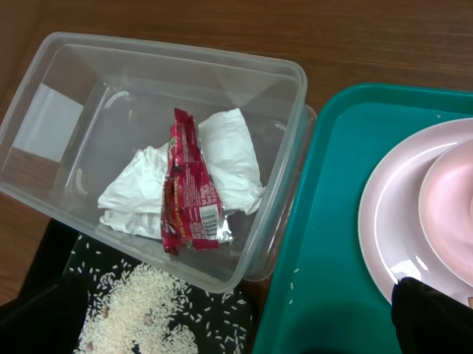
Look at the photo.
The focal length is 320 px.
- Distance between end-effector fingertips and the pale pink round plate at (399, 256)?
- Around 22.8 centimetres, I'd say.
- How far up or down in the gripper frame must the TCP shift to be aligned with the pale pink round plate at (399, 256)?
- The gripper should go 10.9 centimetres down.
